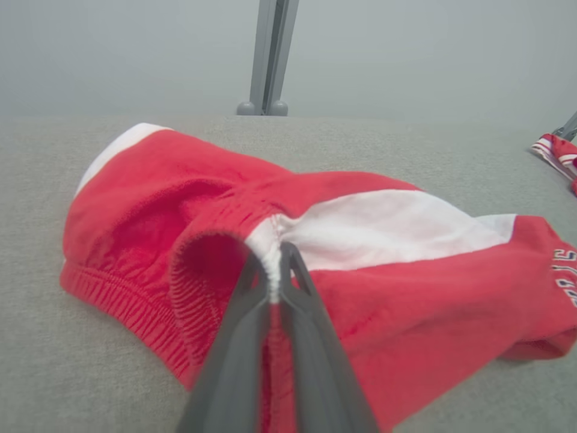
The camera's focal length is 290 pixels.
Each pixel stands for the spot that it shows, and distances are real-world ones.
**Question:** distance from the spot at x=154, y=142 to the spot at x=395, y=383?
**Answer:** 6 inches

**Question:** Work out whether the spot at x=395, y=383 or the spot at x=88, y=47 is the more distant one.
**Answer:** the spot at x=88, y=47

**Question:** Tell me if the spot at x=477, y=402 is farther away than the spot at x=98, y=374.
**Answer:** yes

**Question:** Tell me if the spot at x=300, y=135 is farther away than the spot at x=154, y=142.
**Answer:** yes

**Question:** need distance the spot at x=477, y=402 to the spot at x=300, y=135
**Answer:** 10 inches

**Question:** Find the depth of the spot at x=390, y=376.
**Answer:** 5 inches

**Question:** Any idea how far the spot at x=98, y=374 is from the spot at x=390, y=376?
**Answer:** 5 inches

